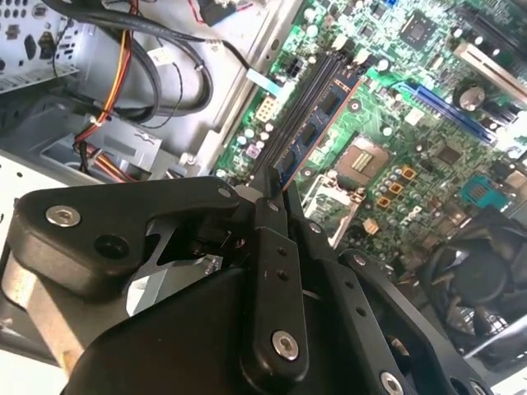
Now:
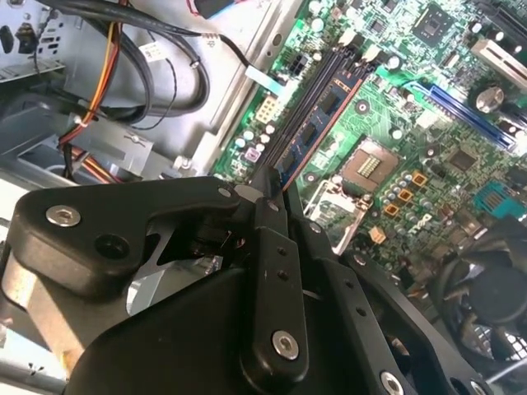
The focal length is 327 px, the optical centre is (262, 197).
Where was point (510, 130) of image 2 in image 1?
[491, 126]
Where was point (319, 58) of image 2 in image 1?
[313, 61]
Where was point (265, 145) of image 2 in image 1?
[265, 142]
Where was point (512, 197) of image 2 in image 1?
[495, 190]
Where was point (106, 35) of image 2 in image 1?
[119, 42]
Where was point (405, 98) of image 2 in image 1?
[394, 97]
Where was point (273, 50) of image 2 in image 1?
[272, 54]
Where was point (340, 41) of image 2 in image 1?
[333, 46]
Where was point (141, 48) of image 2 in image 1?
[149, 53]
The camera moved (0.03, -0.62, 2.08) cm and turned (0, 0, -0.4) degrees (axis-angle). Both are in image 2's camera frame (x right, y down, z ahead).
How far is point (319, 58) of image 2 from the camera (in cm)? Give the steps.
In image 1: (313, 61)
Lens distortion: small
Without the rotation = (313, 61) rotated by (0, 0, 0.4) degrees = (314, 61)
Disparity in x = 314 − 319 = -5 px, too small to triangulate
Depth by eye ≈ 23.9 cm
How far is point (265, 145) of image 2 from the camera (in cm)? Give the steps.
In image 1: (265, 142)
Lens distortion: small
Without the rotation = (265, 142) rotated by (0, 0, 0.4) degrees = (265, 142)
Disparity in y = 142 − 145 = -3 px, too small to triangulate
Depth by eye ≈ 27.5 cm
